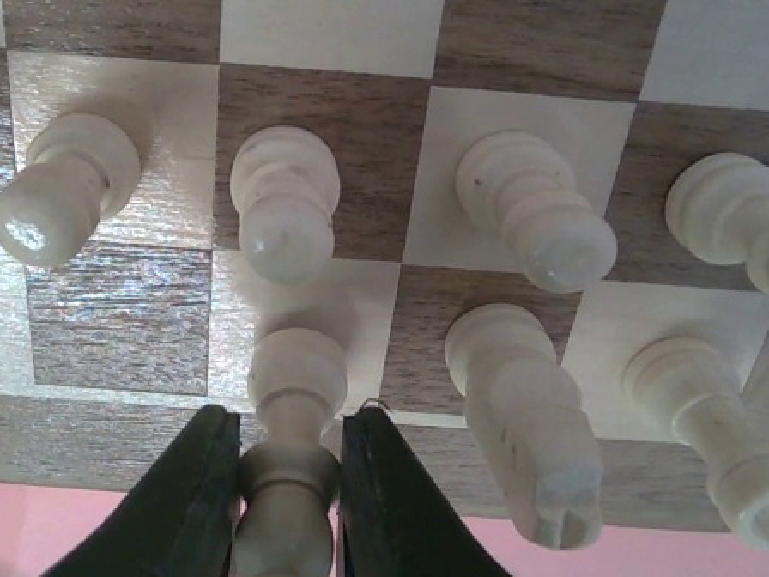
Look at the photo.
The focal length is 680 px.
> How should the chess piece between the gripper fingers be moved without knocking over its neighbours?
Grip gently and lift straight up.
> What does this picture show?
A dark two-fingered gripper is around a cream chess piece at the edge of a wooden chessboard, with other cream pieces nearby and a pink surface below.
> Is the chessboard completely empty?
No, pieces stand on it.
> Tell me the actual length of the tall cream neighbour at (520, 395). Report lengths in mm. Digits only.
38
